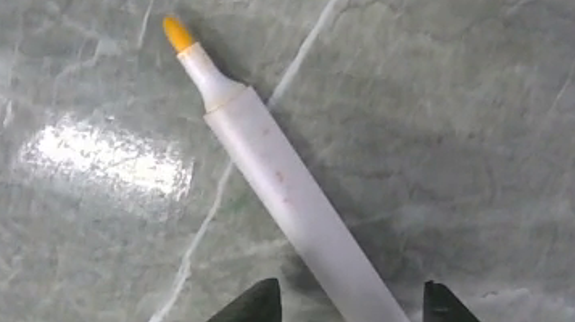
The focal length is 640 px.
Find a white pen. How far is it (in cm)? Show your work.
Position in the image: (260, 152)
Endpoints: (280, 226), (324, 197)
Span in the image = sqrt((324 - 280)^2 + (226 - 197)^2) = 53 px
True span: about 1.2 cm
Distance = focal length * true span / span in the image = 640 * 1.2 / 53 = 14.5 cm
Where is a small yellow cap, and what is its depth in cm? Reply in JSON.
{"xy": [182, 39], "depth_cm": 13.2}
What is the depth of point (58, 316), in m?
0.16
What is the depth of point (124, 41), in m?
0.14
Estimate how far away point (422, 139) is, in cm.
14.4
